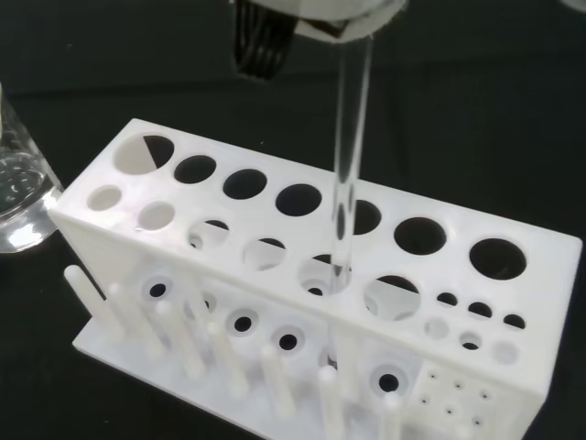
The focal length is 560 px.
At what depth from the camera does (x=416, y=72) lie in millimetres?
441

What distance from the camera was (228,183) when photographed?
270 mm

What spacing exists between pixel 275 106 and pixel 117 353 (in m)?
0.220

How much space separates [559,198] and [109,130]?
0.324 metres

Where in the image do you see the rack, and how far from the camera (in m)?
(228, 265), 0.234 m

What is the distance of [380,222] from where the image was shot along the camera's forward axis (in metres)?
0.240

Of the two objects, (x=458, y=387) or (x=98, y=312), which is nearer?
(x=458, y=387)

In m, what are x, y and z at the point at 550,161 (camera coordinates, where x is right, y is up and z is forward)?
(0.167, 0.039, 0.369)

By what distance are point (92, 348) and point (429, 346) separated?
197 millimetres

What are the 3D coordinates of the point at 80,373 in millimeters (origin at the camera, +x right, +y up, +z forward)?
(-118, -83, 308)

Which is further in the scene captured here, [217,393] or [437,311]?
[217,393]

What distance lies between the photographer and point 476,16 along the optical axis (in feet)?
1.573

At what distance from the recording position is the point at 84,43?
0.516m

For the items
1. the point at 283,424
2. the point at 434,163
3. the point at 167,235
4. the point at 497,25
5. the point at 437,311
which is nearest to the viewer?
the point at 437,311

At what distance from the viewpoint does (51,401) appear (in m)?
0.300

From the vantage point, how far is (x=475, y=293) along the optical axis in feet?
0.699

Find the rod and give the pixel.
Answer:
(351, 137)

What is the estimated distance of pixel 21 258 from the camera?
14.30 inches

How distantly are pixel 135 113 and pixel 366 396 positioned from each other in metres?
0.291
